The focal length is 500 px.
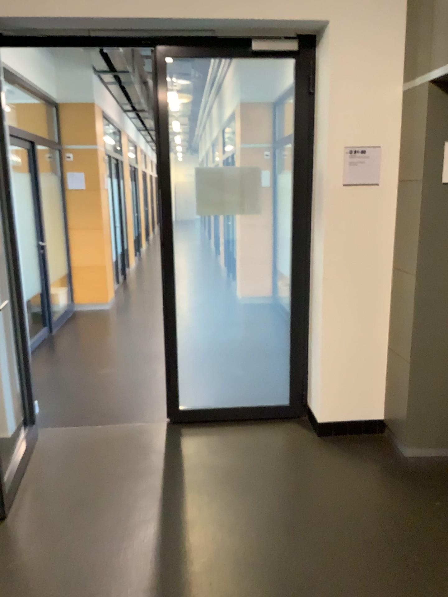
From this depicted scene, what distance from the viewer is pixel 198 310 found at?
3285mm

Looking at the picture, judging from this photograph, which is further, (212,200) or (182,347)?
(182,347)

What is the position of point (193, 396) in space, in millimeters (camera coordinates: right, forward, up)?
(-206, 3518, -733)

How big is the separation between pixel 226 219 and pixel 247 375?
43.1 inches

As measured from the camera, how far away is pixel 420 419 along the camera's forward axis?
291 cm

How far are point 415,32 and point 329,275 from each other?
135 centimetres

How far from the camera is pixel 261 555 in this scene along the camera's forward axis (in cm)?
219

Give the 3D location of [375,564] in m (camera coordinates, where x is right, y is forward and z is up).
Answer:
(0.65, 2.13, -1.16)

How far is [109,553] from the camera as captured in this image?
221 centimetres

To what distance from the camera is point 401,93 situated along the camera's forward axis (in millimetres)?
2652

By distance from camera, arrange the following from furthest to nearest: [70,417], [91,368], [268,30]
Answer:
[91,368]
[70,417]
[268,30]

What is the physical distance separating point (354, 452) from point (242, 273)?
129cm

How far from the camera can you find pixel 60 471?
9.34 ft

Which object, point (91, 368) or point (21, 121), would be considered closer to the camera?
point (21, 121)

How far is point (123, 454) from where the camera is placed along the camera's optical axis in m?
3.02

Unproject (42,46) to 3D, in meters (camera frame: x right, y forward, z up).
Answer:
(-1.05, 2.91, 1.43)

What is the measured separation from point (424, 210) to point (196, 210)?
4.40 feet

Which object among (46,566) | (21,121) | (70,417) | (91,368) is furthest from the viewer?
(91,368)

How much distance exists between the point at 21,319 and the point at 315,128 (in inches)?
85.8

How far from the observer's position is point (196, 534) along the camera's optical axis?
2322mm

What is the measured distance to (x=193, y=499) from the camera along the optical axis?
8.43ft

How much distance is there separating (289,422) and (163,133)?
207cm

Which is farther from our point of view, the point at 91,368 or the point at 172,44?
the point at 91,368
